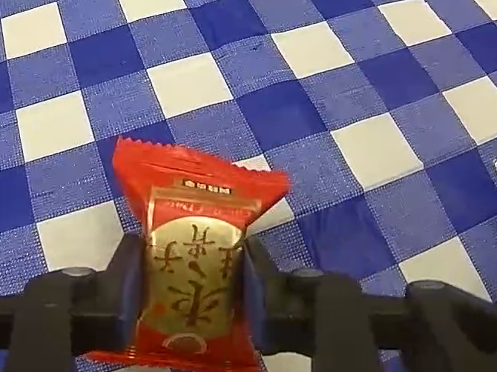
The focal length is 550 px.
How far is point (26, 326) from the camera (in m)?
0.08
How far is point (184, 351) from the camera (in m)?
0.14
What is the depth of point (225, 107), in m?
0.21
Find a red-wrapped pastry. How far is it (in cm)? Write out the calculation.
Position in the image: (193, 201)
Endpoints: (174, 367), (203, 153)
Size in pixels = sqrt((203 - 174)^2 + (367 - 153)^2) = 216 px
Physical size: about 6.2 cm
Depth = focal length * physical size / size in pixels = 550 * 6.2 / 216 = 15.8 cm
